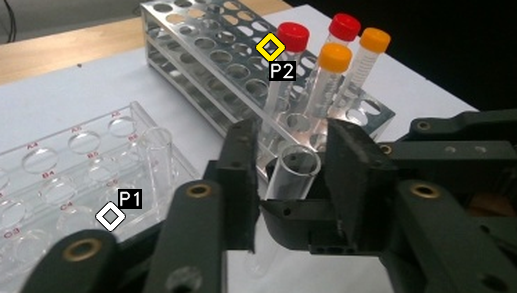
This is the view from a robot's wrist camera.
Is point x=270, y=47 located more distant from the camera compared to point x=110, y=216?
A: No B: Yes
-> B
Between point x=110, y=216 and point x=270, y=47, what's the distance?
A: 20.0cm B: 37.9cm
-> A
